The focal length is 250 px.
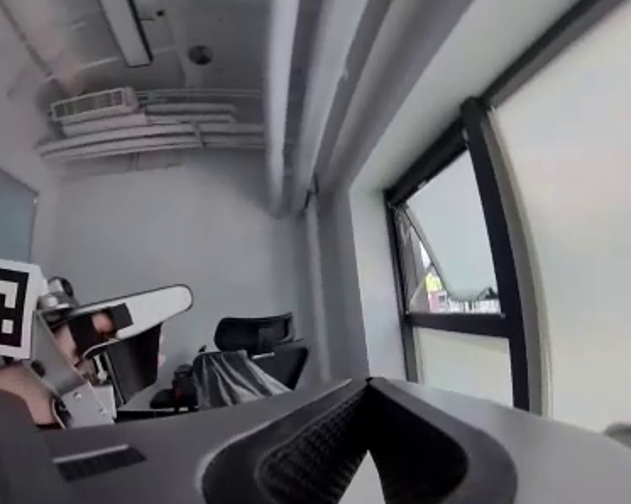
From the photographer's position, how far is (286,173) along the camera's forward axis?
2435 mm

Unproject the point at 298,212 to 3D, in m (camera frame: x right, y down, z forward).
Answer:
(-0.177, -0.404, 2.607)

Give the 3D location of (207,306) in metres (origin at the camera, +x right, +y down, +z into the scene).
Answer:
(-1.068, 0.528, 2.459)

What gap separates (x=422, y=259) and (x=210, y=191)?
2.227 meters

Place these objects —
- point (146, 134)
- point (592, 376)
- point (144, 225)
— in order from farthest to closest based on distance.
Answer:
point (144, 225)
point (146, 134)
point (592, 376)

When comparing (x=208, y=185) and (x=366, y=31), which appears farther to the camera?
(x=208, y=185)

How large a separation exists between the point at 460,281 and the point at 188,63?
292.9 cm

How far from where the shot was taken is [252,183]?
8.931 feet

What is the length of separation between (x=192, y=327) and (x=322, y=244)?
4.951 ft

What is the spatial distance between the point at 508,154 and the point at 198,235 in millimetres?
2646

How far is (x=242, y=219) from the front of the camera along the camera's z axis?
8.685ft

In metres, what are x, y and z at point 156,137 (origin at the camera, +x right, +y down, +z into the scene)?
(-1.622, -1.114, 2.325)

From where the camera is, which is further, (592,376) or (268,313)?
(268,313)

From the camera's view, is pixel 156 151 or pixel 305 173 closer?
pixel 305 173

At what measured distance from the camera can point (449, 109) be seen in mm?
881

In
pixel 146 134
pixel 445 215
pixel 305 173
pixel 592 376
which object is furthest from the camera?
pixel 146 134

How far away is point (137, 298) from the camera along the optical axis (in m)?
0.203

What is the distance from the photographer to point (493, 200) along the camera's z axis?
2.465 ft

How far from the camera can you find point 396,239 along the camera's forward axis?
5.263 ft

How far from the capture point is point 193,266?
8.271ft

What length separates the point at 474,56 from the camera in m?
0.601

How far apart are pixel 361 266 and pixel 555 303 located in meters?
1.103

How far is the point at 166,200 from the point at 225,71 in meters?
1.425
